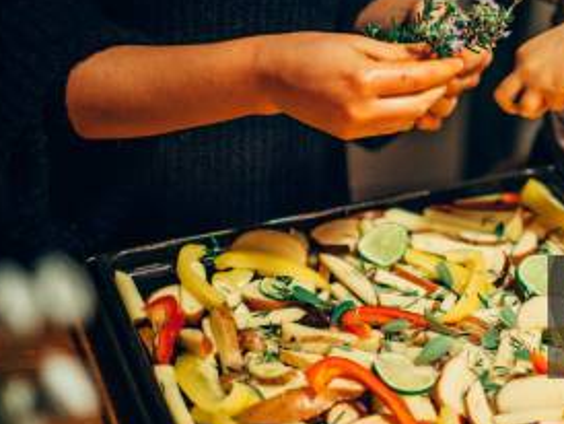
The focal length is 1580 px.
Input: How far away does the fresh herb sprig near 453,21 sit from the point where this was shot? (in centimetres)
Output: Roughly 108.2 cm
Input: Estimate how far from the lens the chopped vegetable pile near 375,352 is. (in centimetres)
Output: Roughly 108.7 cm
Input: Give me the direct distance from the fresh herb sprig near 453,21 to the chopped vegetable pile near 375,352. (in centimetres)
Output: Roughly 23.3 cm
